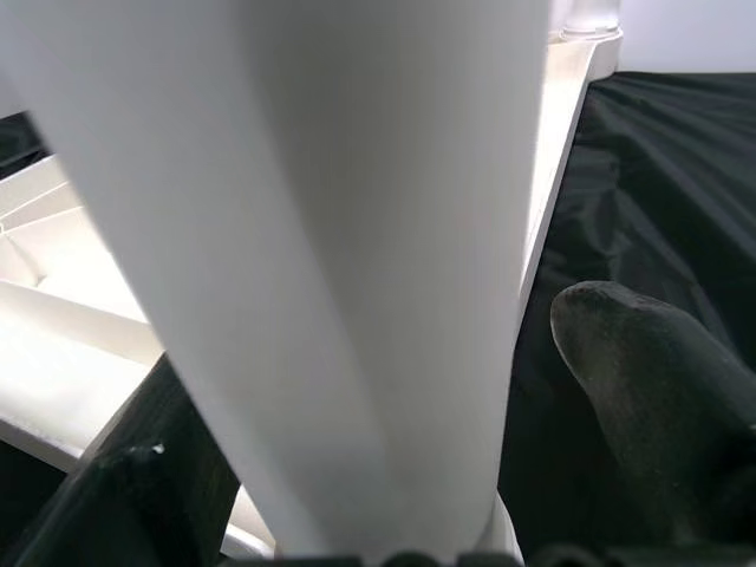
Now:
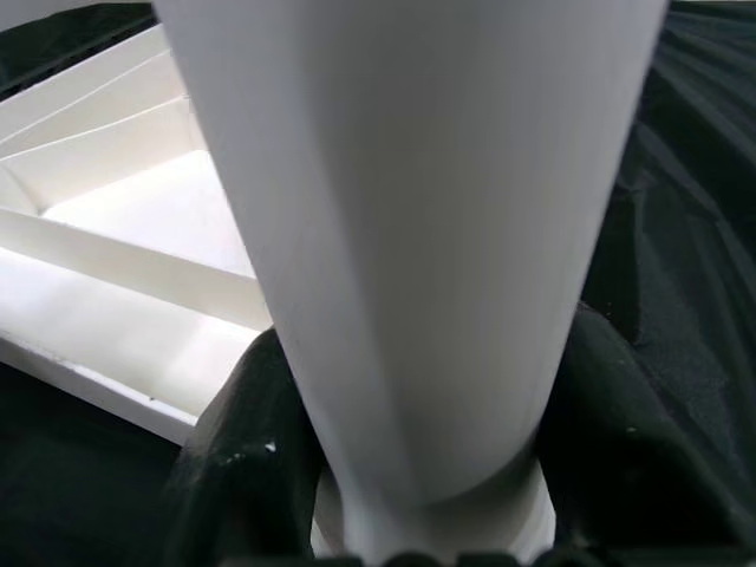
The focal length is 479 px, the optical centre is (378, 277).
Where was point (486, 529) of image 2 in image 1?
out of view
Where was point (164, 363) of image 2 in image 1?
hidden
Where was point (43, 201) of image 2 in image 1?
[41, 270]
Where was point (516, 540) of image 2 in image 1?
out of view
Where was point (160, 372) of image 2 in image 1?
hidden
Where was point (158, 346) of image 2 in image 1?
hidden
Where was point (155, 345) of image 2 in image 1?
hidden
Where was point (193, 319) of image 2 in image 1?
hidden
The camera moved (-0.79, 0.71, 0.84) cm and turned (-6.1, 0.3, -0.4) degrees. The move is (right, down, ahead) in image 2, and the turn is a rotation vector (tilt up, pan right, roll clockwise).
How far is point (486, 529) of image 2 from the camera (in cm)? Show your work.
Match in image 1: out of view, so can't triangulate
Estimated depth: about 6.9 cm
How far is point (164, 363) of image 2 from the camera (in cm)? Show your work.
Match in image 1: hidden, so can't triangulate
Estimated depth: about 20.6 cm
